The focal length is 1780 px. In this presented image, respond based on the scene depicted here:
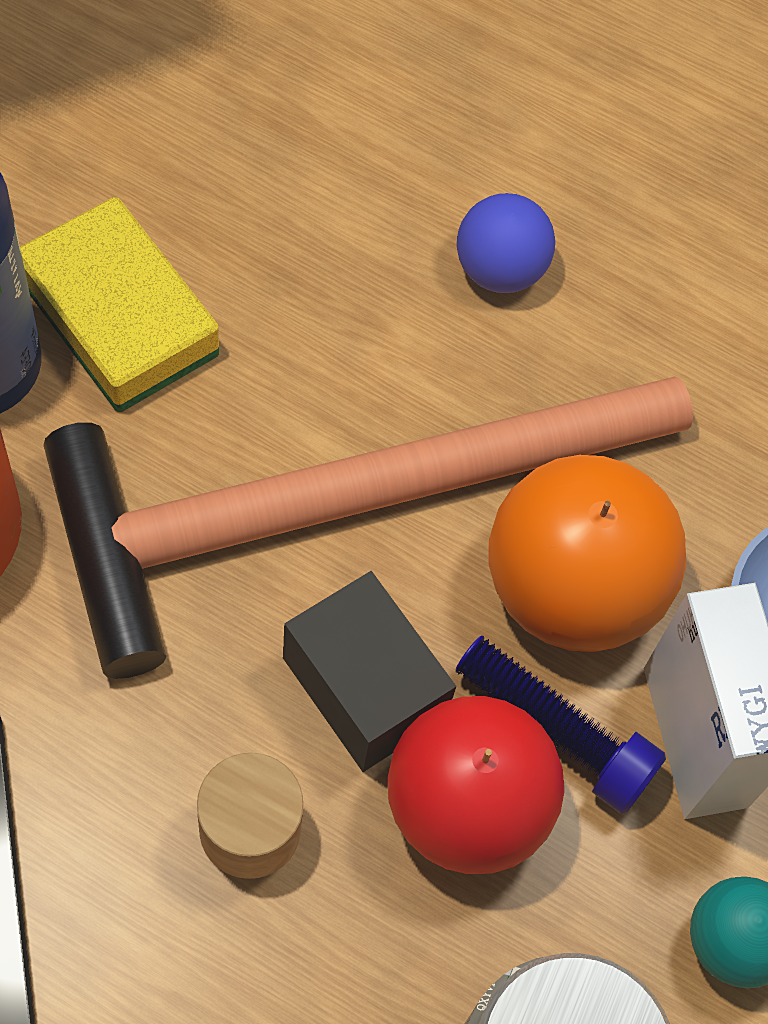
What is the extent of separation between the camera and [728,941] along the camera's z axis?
0.68 metres

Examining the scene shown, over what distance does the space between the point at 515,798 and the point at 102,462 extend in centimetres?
23.3

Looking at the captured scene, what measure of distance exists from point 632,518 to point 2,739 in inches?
10.69

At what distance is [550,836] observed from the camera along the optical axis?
0.73 m

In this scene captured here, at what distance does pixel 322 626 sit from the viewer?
72.1 cm

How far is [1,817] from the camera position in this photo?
71.1cm

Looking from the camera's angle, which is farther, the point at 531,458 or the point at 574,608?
the point at 531,458

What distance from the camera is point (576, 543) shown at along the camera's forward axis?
0.71 meters

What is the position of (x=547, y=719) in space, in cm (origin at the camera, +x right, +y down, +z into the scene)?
(6.7, 8.6, 73.2)

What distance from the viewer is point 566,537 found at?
0.71 meters

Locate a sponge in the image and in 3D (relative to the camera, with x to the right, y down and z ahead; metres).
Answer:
(118, 304), at (-0.119, -0.093, 0.795)

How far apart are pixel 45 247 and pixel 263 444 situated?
0.439 feet

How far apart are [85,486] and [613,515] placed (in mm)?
224

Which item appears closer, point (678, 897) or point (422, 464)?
point (678, 897)

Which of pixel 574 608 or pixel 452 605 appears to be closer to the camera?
pixel 574 608

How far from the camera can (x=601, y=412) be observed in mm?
789

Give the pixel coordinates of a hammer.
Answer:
(305, 498)

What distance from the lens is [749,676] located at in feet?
2.22

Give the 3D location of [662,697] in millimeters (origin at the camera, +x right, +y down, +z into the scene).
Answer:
(117, 78, 743)
